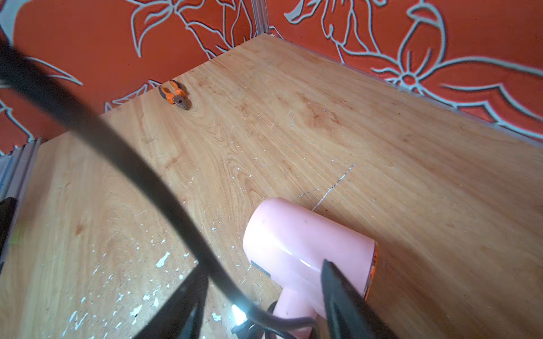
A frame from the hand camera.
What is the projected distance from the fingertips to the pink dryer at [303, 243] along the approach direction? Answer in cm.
About 5.7 centimeters.
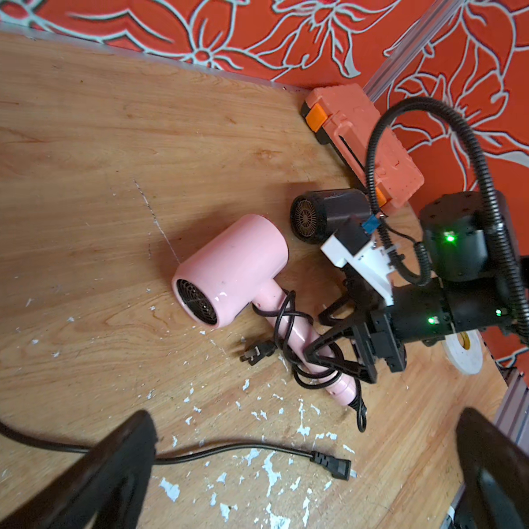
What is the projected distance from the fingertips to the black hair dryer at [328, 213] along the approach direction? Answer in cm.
About 33.6 centimeters.
